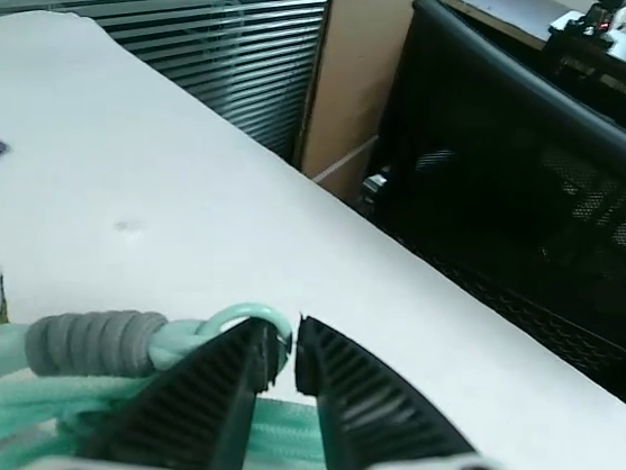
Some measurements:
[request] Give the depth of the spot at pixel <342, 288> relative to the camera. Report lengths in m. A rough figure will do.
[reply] 0.45 m
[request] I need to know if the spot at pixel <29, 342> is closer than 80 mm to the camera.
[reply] nope
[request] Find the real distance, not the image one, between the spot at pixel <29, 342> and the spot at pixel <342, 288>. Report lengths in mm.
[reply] 318 mm
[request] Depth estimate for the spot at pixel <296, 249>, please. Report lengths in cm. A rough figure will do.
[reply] 47 cm
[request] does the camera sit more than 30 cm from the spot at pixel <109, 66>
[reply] yep
